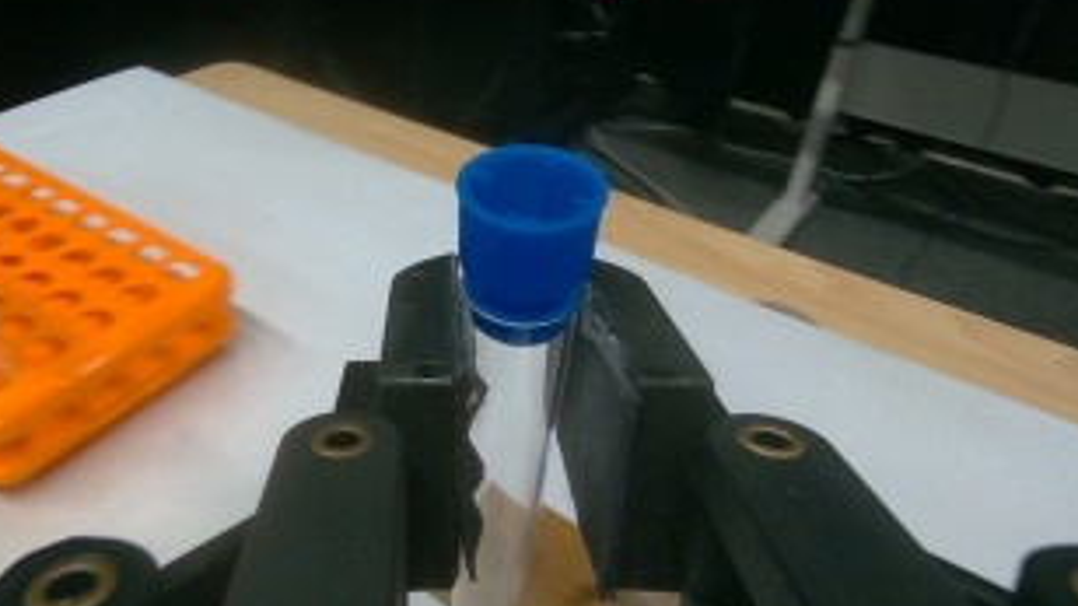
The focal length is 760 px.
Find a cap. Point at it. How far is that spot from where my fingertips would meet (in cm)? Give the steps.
Where the fingertips would meet: at (495, 326), depth: about 11.2 cm
Cap: at (533, 187), depth: about 7.9 cm
Forward = object depth - fingertip depth = 7.9 - 11.2 = -3.3 cm
Right of the fingertips: about 0.1 cm
Down from the fingertips: about -1.6 cm
Straight-line distance = sqrt(forward^2 + right^2 + down^2) = sqrt((-3.3)^2 + 0.1^2 + (-1.6)^2) = 3.7 cm
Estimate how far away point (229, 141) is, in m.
0.547
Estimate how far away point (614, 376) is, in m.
0.077
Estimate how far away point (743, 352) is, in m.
0.375
